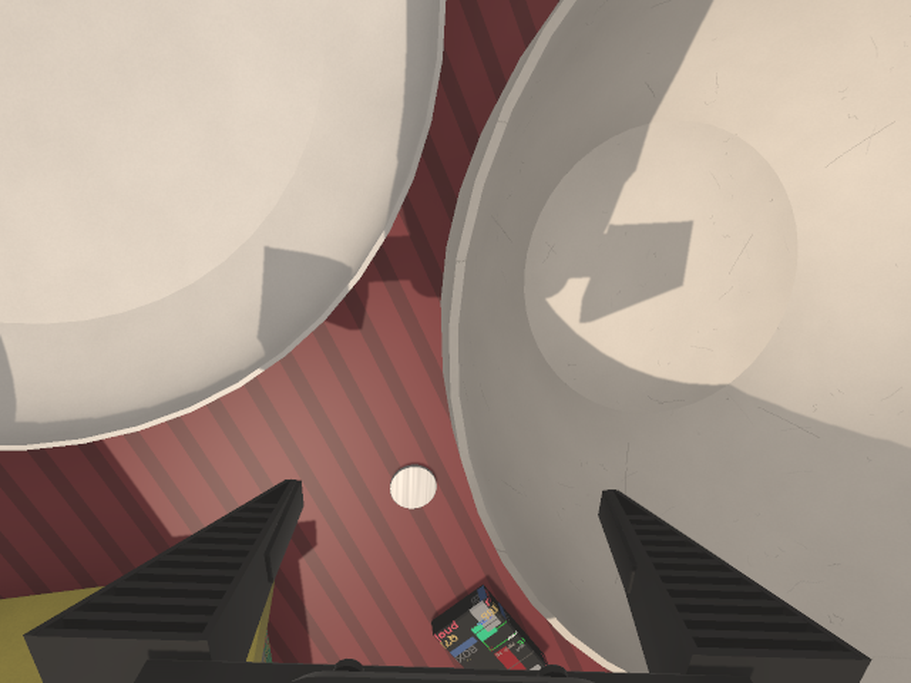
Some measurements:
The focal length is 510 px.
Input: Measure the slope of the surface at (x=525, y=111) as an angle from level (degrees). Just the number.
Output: 66
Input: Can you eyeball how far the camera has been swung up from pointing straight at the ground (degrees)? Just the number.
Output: 16
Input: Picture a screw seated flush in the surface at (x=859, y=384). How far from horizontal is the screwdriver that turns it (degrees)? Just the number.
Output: 35
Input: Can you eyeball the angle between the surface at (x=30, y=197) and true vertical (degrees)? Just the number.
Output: 90
